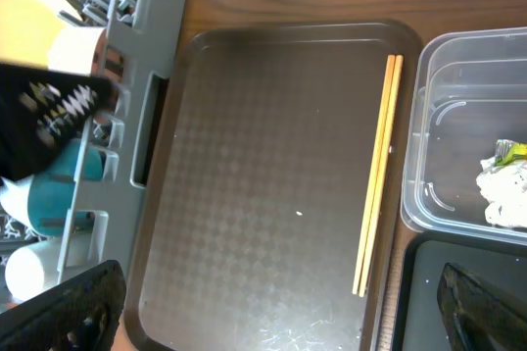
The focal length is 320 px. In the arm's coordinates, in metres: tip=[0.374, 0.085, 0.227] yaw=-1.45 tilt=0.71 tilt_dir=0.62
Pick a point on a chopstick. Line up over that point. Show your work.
Chopstick: pixel (383, 158)
Where the gripper would land: (369, 250)
Offset right in the image ≈ 0.017 m
Offset up in the image ≈ 0.088 m
Image right, in the arm's axes = (cos(yaw), sin(yaw)) = (cos(-1.45), sin(-1.45)) = (0.121, -0.993)
Image up, in the arm's axes = (-sin(yaw), cos(yaw)) = (0.993, 0.121)
Move = offset right × image right + offset up × image up = 0.017 × (0.121, -0.993) + 0.088 × (0.993, 0.121) = (0.089, -0.006) m
New position = tip + move = (0.374, 0.085) + (0.089, -0.006) = (0.463, 0.079) m
Distance to move = √(0.089² + (-0.006)²) = 0.089 m
Already lined up (within 0.02 m)? 0.089 ≥ 0.02, so no
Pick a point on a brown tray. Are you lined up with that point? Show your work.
Brown tray: pixel (244, 259)
Where the gripper would land: (369, 250)
Offset right in the image ≈ -0.135 m
Offset up in the image ≈ -0.014 m
Image right, in the arm's axes = (cos(yaw), sin(yaw)) = (cos(-1.45), sin(-1.45)) = (0.121, -0.993)
Image up, in the arm's axes = (-sin(yaw), cos(yaw)) = (0.993, 0.121)
Move = offset right × image right + offset up × image up = -0.135 × (0.121, -0.993) + (-0.014) × (0.993, 0.121) = (-0.030, 0.132) m
New position = tip + move = (0.374, 0.085) + (-0.030, 0.132) = (0.344, 0.217) m
Distance to move = √((-0.030)² + 0.132²) = 0.135 m
Lined up (within 0.02 m)? 0.135 ≥ 0.02, so no
